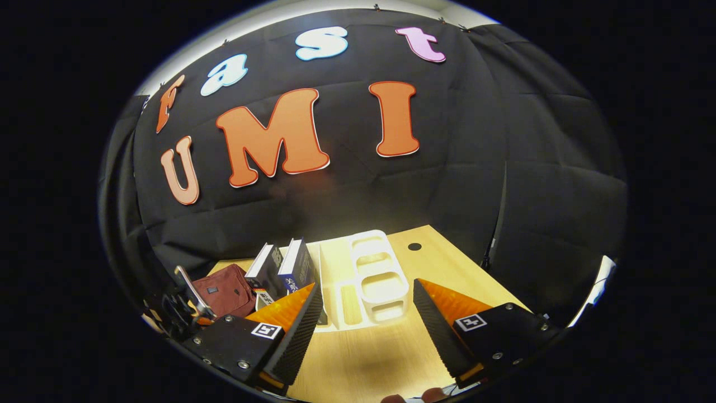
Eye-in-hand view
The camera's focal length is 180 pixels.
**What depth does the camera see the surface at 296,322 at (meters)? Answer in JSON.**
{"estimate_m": 0.081}

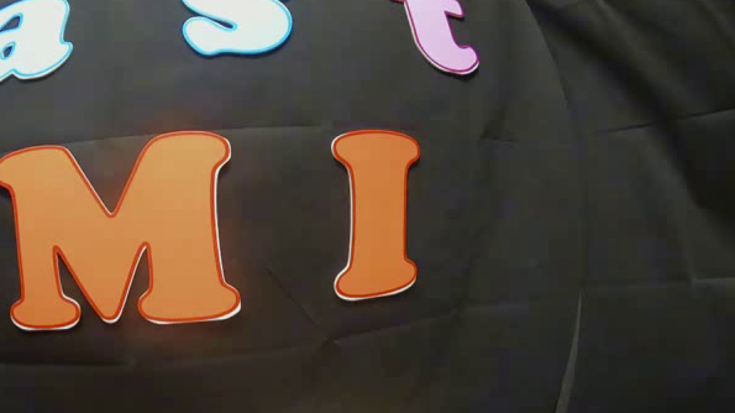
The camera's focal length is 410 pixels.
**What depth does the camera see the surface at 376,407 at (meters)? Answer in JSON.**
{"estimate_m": 0.742}

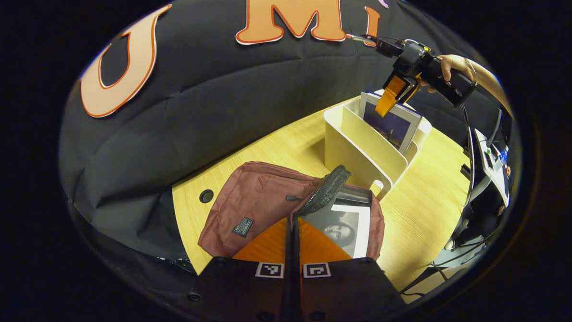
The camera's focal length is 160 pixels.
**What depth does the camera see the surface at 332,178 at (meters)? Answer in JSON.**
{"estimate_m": 0.180}

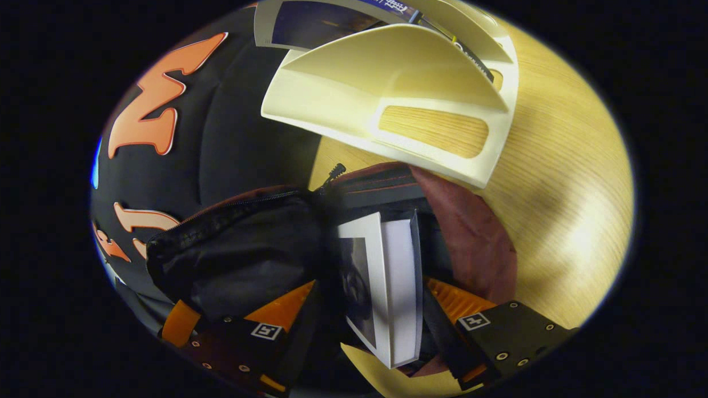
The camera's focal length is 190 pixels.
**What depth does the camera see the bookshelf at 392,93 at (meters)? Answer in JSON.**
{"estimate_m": 0.230}

